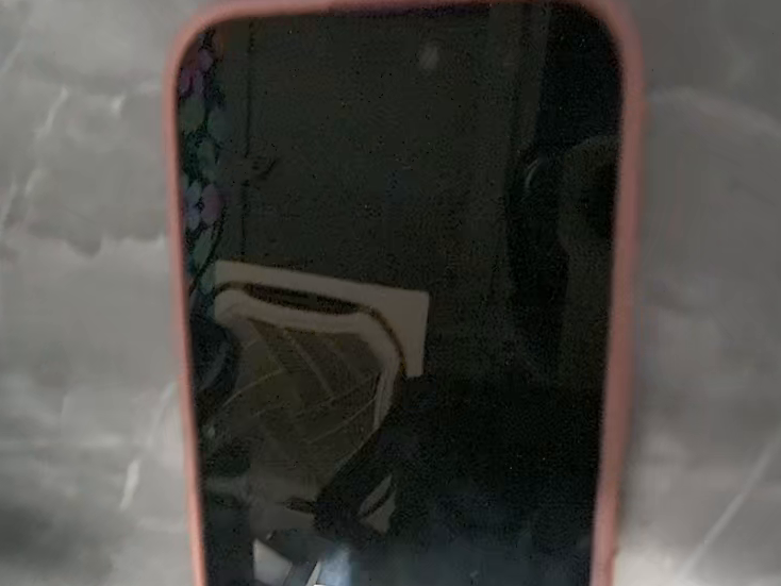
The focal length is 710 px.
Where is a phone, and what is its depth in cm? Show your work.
Position in the image: (398, 446)
Opposite edges: (186, 439), (624, 455)
Size in pixels = √((624 - 186)² + (455 - 439)²) = 438 px
Actual size ≈ 7.7 cm
Distance = focal length · actual size / size in pixels = 710 · 7.7 / 438 = 12.5 cm
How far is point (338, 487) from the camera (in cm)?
12.5
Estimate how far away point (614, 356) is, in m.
0.109
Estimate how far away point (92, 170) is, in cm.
13.3
